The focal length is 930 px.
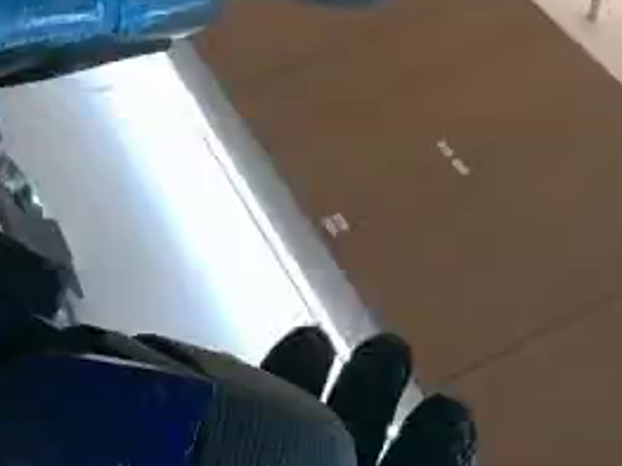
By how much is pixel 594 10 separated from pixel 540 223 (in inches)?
38.60

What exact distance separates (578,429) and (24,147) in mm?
1661

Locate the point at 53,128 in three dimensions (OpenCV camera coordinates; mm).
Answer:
(-764, -308, 2687)

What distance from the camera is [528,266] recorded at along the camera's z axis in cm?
222.3

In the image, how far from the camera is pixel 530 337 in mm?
2122

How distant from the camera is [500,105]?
2503 millimetres

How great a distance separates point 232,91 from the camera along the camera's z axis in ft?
8.490

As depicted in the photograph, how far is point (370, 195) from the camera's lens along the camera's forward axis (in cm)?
236.8

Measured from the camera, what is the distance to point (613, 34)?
2871 mm

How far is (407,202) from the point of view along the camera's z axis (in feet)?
7.712

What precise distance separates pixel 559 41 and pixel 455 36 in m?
0.283

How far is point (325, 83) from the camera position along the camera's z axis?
2582mm

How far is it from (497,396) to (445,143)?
0.703 meters

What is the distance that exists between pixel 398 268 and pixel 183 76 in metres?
0.931

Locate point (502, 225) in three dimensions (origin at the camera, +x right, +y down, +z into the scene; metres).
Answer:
(0.458, -0.019, 2.292)

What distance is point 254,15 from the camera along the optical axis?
2745 millimetres

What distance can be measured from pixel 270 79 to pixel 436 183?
0.572 m

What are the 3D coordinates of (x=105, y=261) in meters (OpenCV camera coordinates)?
(-0.547, 0.075, 2.434)
